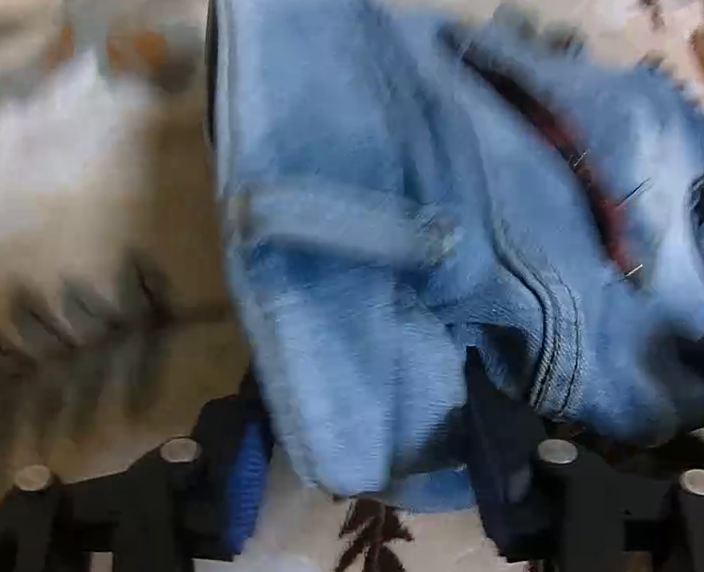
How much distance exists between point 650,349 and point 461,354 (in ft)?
0.28

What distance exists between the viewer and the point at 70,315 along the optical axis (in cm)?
14.9

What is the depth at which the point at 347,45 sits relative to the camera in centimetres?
14.7

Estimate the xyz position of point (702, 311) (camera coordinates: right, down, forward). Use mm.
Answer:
(176, 18, 203)

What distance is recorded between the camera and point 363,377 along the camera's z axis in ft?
0.35

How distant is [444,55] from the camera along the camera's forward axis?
0.513 feet

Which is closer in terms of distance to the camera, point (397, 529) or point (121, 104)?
point (397, 529)

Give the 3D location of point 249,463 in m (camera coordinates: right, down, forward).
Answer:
(-0.020, 0.034, 0.089)

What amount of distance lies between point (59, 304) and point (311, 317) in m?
0.10

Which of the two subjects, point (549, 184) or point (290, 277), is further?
point (549, 184)

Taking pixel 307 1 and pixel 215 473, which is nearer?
pixel 215 473

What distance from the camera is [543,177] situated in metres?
0.14

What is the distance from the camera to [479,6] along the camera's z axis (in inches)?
11.33

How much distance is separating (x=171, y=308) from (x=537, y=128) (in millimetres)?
140

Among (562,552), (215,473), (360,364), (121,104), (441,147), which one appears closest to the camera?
(562,552)

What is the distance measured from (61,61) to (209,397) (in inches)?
6.77

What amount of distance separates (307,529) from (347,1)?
180mm

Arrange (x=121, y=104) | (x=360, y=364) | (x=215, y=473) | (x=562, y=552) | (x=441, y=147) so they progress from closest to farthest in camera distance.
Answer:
(x=562, y=552), (x=215, y=473), (x=360, y=364), (x=441, y=147), (x=121, y=104)

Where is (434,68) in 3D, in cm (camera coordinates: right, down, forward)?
(2.7, -7.1, 14.9)

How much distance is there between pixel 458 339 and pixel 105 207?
0.439 feet

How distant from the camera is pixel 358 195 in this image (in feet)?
0.39

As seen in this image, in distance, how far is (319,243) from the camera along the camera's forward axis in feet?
0.36

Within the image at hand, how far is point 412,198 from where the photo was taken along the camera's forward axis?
0.12 meters
